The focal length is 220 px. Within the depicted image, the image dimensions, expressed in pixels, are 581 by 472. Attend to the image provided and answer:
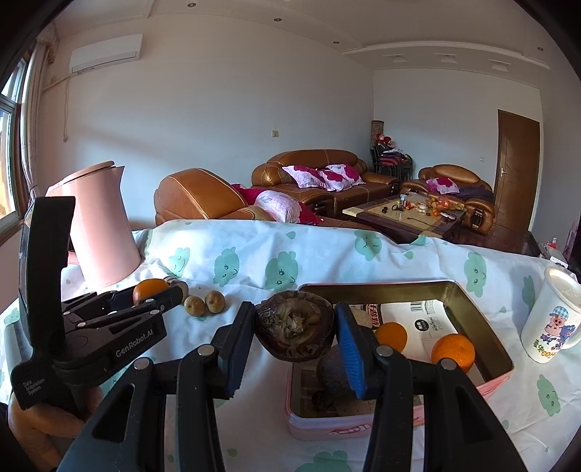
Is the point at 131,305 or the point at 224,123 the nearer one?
the point at 131,305

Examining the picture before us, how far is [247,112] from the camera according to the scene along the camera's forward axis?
2.275 meters

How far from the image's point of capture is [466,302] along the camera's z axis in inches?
7.67

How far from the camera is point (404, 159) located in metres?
3.444

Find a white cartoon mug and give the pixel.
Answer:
[552, 320]

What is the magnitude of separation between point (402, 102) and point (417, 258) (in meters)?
4.639

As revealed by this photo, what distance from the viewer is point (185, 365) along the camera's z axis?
6.3 cm

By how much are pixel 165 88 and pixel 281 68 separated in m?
1.593

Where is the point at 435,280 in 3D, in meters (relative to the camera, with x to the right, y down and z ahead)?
(0.173, 0.037, 0.231)

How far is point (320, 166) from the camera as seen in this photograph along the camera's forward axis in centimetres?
286.4

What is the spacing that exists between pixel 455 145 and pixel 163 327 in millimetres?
4497

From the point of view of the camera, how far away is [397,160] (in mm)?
3379

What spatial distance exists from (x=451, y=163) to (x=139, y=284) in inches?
175.61

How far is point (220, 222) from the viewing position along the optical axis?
372mm

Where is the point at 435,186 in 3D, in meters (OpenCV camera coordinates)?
(2.168, -0.979, 2.805)

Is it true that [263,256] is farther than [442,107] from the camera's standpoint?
No

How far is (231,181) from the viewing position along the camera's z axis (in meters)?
2.488

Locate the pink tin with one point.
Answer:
[483, 326]

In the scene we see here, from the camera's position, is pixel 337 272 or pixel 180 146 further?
pixel 180 146
